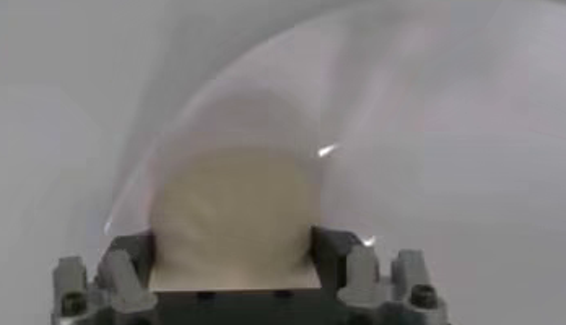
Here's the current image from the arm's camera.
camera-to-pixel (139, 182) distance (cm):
23.2
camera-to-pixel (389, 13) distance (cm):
23.0
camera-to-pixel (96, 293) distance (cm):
15.6
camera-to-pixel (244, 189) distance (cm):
23.2
